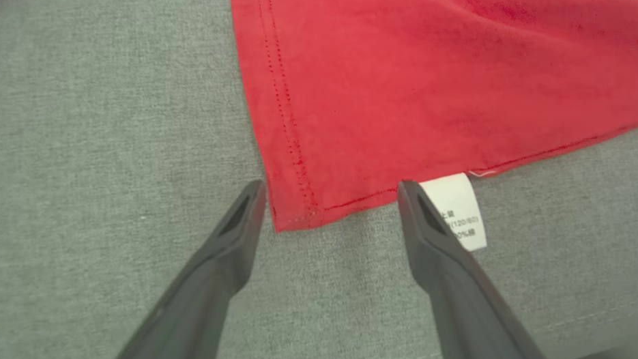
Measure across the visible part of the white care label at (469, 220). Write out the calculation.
True size ≈ 3.0 cm
Edges: (441, 177), (486, 245)
Size in pixels = √((486 − 441)² + (245 − 177)²) = 82 px
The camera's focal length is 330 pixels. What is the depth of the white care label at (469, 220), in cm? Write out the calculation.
Depth = focal length × true size / size in pixels = 330 × 3.0 / 82 = 12.1 cm
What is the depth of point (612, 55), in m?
0.17
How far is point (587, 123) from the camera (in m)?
0.16
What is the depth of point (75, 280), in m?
0.12
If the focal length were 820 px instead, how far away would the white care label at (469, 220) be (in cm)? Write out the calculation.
Depth = focal length × true size / size in pixels = 820 × 3.0 / 82 = 30.0 cm
